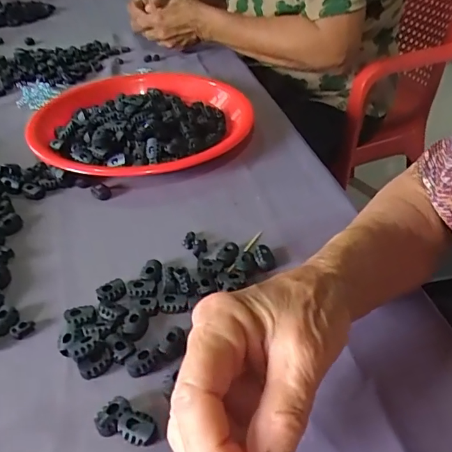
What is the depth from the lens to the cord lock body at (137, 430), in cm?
25.9
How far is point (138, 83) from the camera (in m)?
0.525
